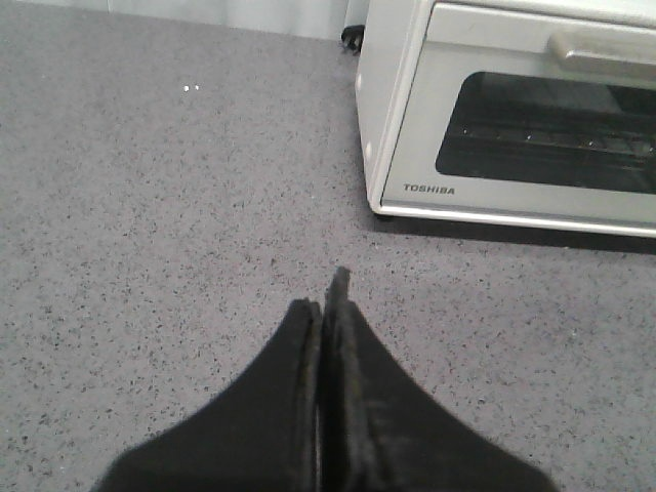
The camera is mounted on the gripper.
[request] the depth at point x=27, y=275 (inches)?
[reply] 13.7 inches
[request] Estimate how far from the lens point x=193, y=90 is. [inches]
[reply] 21.9 inches
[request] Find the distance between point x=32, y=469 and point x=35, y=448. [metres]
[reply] 0.011 metres
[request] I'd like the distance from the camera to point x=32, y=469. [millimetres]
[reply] 261 millimetres
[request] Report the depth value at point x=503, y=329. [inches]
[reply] 14.4 inches
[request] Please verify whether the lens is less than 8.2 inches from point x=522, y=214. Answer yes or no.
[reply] no
